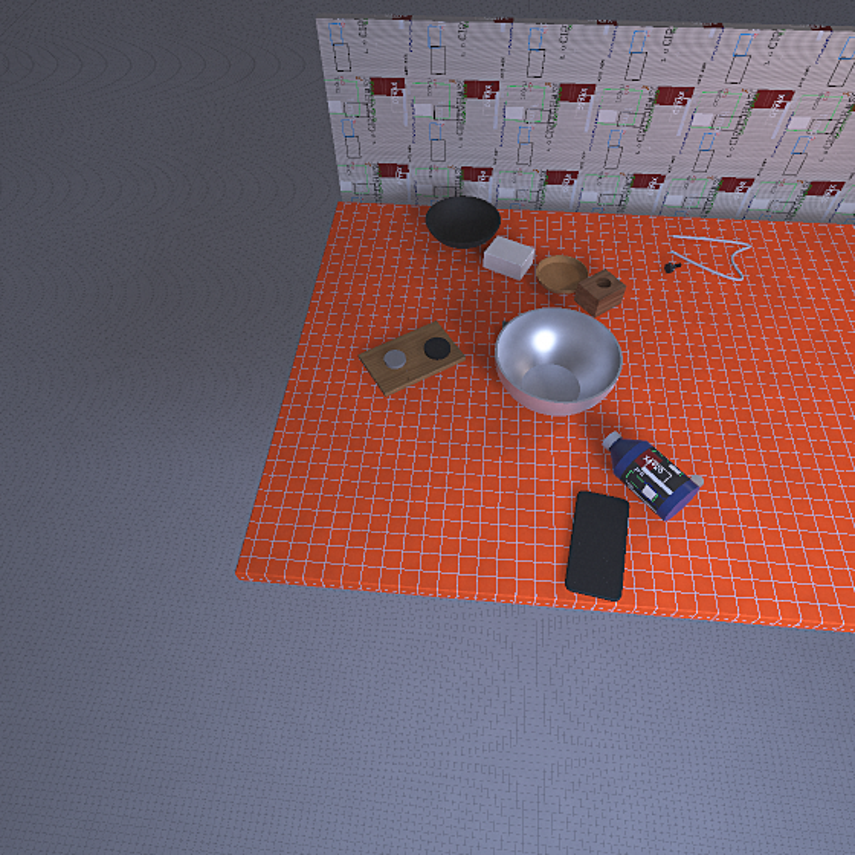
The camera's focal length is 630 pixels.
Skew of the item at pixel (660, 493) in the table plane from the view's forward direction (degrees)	35
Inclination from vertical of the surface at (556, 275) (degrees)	90
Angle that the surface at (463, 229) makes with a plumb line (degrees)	89
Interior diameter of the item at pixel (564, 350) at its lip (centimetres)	19.3
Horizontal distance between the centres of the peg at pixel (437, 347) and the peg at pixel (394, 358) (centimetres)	7.7
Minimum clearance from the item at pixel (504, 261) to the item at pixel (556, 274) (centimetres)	1.7
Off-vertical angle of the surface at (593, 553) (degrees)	90
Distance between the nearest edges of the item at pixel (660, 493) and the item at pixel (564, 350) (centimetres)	5.0
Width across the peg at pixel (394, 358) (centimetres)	3.8
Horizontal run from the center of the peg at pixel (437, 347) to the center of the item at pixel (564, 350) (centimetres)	20.7
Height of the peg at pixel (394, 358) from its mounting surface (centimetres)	0.7
